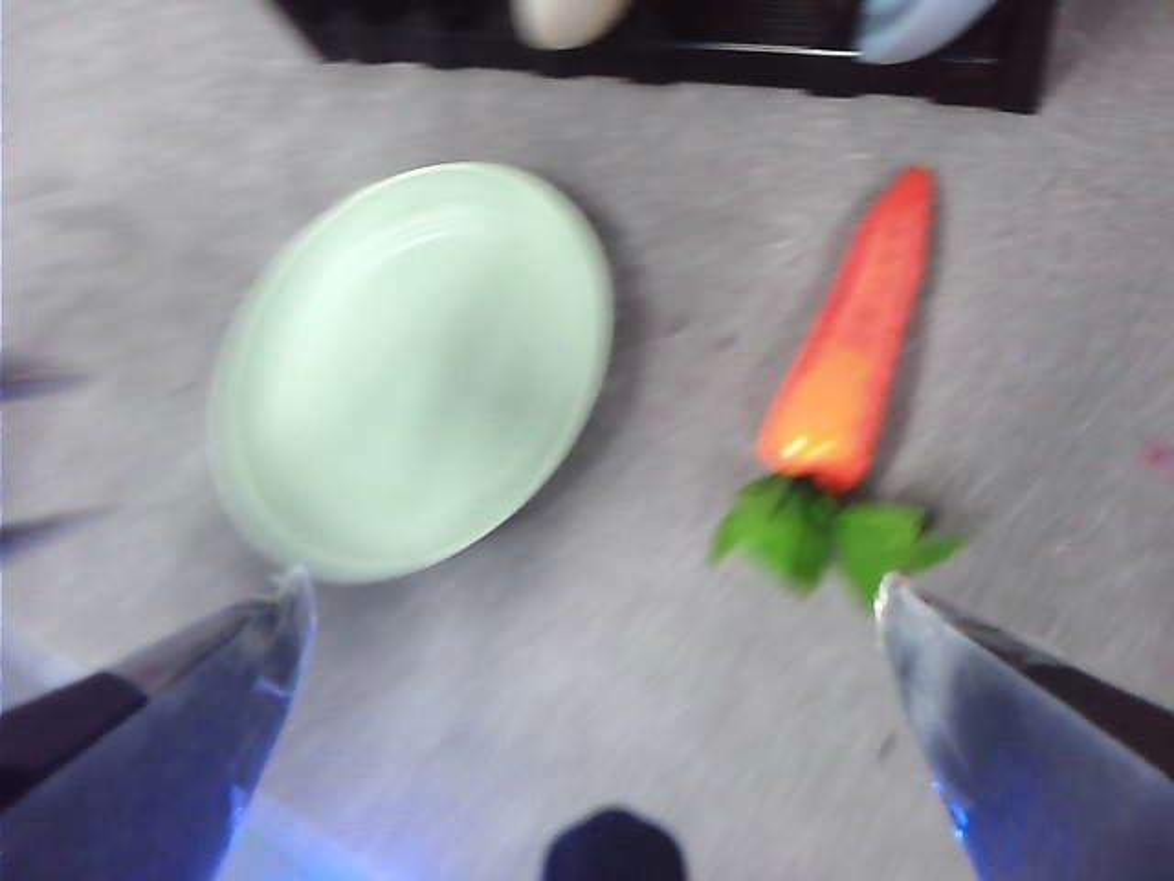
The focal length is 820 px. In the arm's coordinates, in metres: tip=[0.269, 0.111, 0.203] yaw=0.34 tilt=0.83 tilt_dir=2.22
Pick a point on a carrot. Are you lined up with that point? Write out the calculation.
Carrot: pixel (820, 426)
Where the gripper would land if lowered straight down: (760, 710)
Error right in the picture: about 0.032 m
Error up in the picture: about 0.091 m
Picture right, in the arm's axes = (cos(yaw), sin(yaw)) = (cos(0.34), sin(0.34)) = (0.943, 0.333)
Picture up, in the arm's axes = (-sin(yaw), cos(yaw)) = (-0.333, 0.943)
Move = error right * picture right + error up * picture up = 0.032 * (0.943, 0.333) + 0.091 * (-0.333, 0.943) = (0.000, 0.096) m
New position = tip + move = (0.269, 0.111) + (0.000, 0.096) = (0.269, 0.207) m
Distance to move = sqrt(0.000^2 + 0.096^2) = 0.096 m
Lined up (within 0.02 m)? 0.096 >= 0.02, so no
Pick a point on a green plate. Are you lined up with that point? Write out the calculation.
Green plate: pixel (413, 362)
Where the gripper would land if lowered straight down: (760, 710)
Error right in the picture: about -0.157 m
Error up in the picture: about 0.165 m
Picture right, in the arm's axes = (cos(yaw), sin(yaw)) = (cos(0.34), sin(0.34)) = (0.943, 0.333)
Picture up, in the arm's axes = (-sin(yaw), cos(yaw)) = (-0.333, 0.943)
Move = error right * picture right + error up * picture up = -0.157 * (0.943, 0.333) + 0.165 * (-0.333, 0.943) = (-0.203, 0.103) m
New position = tip + move = (0.269, 0.111) + (-0.203, 0.103) = (0.066, 0.214) m
Distance to move = sqrt((-0.203)^2 + 0.103^2) = 0.228 m
Lined up (within 0.02 m)? 0.228 >= 0.02, so no
